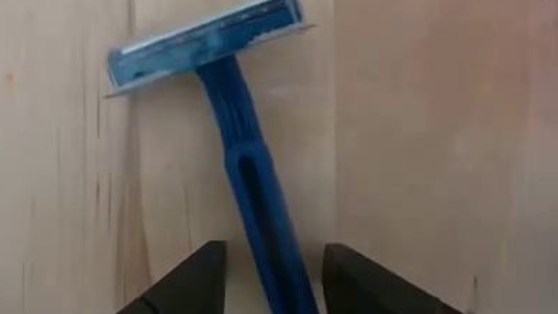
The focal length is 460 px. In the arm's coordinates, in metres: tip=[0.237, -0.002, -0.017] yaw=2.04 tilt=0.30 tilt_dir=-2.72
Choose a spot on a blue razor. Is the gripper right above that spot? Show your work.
Blue razor: pixel (240, 171)
Spot straight below the gripper: (285, 258)
Error right in the picture ~ -0.011 m
Error up in the picture ~ 0.020 m
Picture right, in the arm's axes = (cos(yaw), sin(yaw)) = (cos(2.04), sin(2.04)) = (-0.452, 0.892)
Picture up, in the arm's axes = (-sin(yaw), cos(yaw)) = (-0.892, -0.452)
Move = error right * picture right + error up * picture up = -0.011 * (-0.452, 0.892) + 0.020 * (-0.892, -0.452) = (-0.013, -0.019) m
New position = tip + move = (0.237, -0.002) + (-0.013, -0.019) = (0.224, -0.021) m
Distance to move = sqrt((-0.013)**2 + (-0.019)**2) = 0.023 m
Lined up (within 0.02 m)? 0.023 >= 0.02, so no
